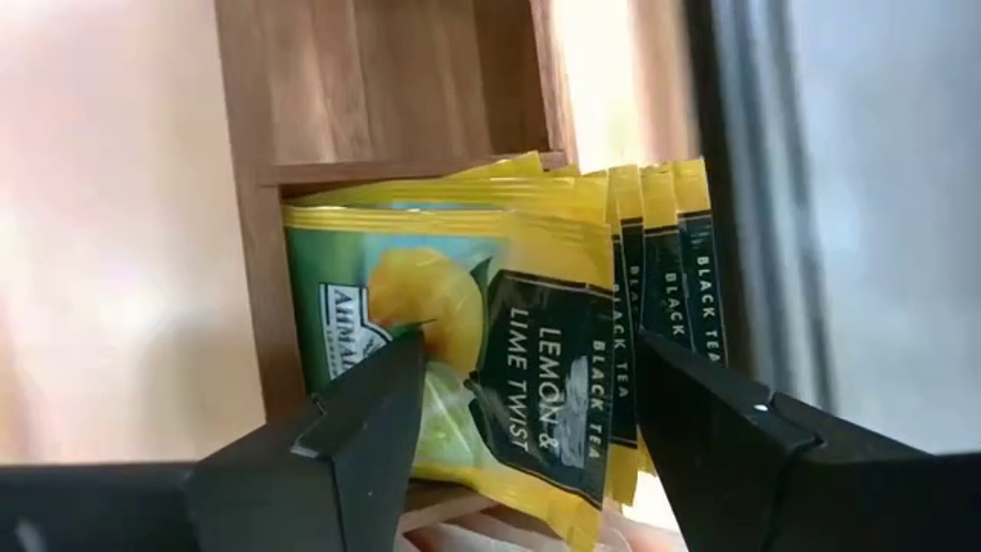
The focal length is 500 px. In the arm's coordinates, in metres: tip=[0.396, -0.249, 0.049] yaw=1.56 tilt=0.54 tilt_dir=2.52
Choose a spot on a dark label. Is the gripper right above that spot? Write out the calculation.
Dark label: at (540, 384)
Where the gripper would land: (537, 359)
Offset right in the image ≈ -0.003 m
Offset up in the image ≈ -0.004 m
Image right, in the arm's axes = (cos(yaw), sin(yaw)) = (cos(1.56), sin(1.56)) = (0.011, 1.000)
Image up, in the arm's axes = (-sin(yaw), cos(yaw)) = (-1.000, 0.011)
Move = offset right × image right + offset up × image up = -0.003 × (0.011, 1.000) + (-0.004) × (-1.000, 0.011) = (0.004, -0.003) m
New position = tip + move = (0.396, -0.249) + (0.004, -0.003) = (0.400, -0.252) m
Length of the move = √(0.004² + (-0.003)²) = 0.005 m
Lined up (within 0.02 m)? 0.005 < 0.02, so yes
